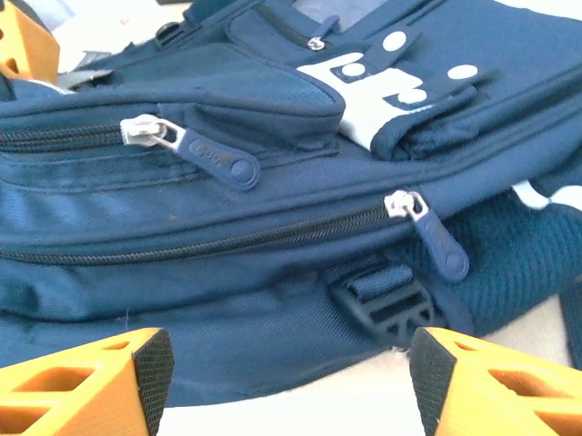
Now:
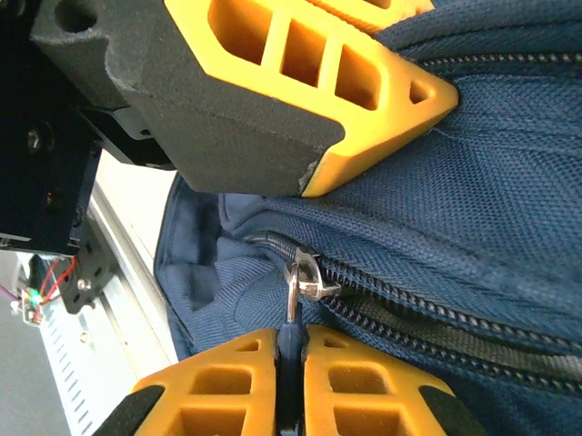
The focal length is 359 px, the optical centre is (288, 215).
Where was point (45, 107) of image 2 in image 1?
out of view
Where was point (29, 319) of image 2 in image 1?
out of view
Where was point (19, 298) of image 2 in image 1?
out of view
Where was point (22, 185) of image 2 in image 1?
out of view
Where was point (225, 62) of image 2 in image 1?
out of view
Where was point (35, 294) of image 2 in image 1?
out of view
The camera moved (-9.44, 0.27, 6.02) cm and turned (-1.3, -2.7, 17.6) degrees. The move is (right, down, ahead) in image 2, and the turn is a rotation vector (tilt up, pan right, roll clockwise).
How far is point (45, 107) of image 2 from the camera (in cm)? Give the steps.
Same point in image 1: out of view, so can't triangulate
Depth by eye ≈ 6.0 cm
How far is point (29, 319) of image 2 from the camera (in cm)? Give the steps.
Same point in image 1: out of view, so can't triangulate
Depth by eye ≈ 36.9 cm
